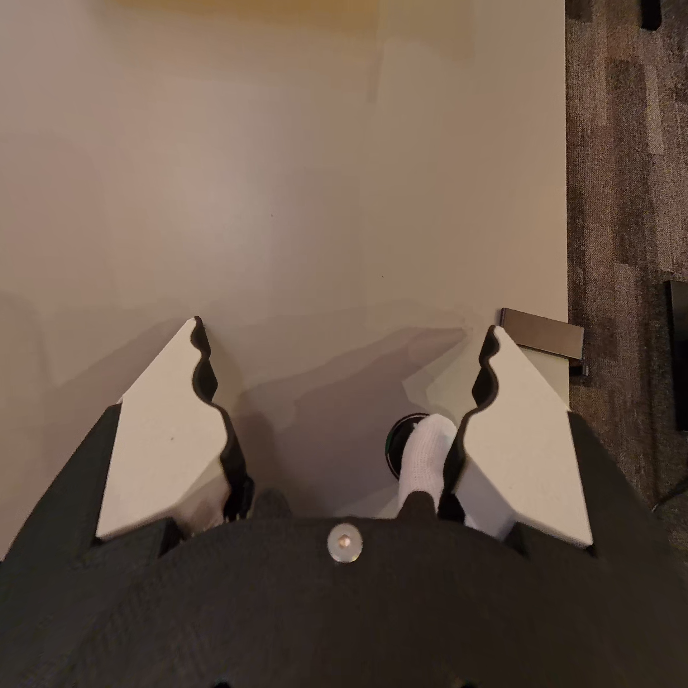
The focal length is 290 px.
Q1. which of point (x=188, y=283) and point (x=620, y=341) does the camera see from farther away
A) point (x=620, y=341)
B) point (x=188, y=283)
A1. A

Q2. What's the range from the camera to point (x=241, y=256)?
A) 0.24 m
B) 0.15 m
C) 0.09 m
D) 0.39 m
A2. B

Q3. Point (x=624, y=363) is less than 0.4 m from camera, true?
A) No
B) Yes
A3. A

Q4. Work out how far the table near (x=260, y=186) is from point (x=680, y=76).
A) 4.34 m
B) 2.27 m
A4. B

